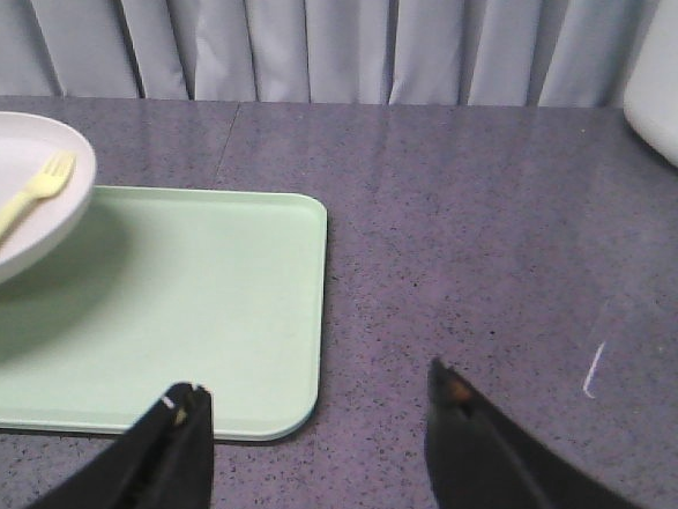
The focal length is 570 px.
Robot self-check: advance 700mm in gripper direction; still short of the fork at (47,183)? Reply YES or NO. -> NO
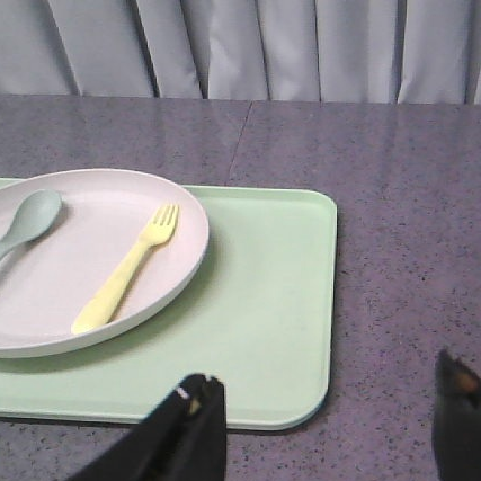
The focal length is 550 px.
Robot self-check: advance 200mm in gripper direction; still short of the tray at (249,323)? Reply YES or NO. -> YES
